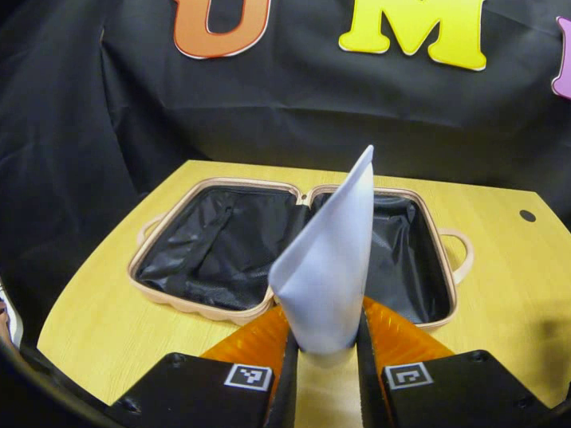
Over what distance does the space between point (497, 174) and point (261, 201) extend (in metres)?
0.603

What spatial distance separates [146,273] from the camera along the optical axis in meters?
0.309

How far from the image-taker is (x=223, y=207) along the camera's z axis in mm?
454

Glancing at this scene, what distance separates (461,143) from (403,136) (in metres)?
0.151

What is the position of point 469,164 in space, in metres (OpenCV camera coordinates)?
(0.452, -0.133, 0.495)

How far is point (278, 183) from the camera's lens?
0.479 m

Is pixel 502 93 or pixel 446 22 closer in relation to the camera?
pixel 446 22

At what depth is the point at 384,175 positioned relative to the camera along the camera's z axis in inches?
22.75

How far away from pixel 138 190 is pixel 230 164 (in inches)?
14.65

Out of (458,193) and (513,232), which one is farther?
(458,193)

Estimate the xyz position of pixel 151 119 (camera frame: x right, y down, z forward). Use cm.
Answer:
(-41.1, -29.7, 62.3)

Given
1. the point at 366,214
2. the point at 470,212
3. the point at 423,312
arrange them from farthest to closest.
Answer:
the point at 470,212 > the point at 423,312 > the point at 366,214

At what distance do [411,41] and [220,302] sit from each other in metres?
0.614

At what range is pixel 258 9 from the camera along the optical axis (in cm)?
38.1

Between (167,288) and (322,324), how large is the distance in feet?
0.905

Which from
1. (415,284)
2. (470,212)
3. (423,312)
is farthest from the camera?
(470,212)

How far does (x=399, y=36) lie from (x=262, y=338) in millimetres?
579

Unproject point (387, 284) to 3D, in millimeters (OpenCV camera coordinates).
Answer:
(148, 123, 344)

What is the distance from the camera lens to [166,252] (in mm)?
345

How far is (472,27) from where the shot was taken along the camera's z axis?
273 mm

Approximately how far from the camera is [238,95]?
530mm

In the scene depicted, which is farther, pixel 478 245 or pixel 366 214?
pixel 478 245

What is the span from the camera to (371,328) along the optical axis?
0.351ft
